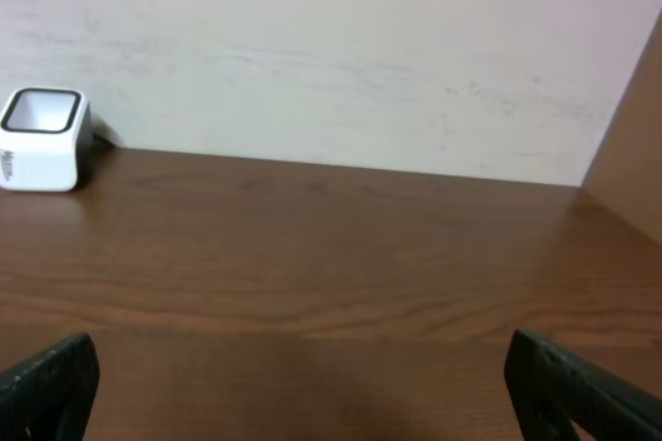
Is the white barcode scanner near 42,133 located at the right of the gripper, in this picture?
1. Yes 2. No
2
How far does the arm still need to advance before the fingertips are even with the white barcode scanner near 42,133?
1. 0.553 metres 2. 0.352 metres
2
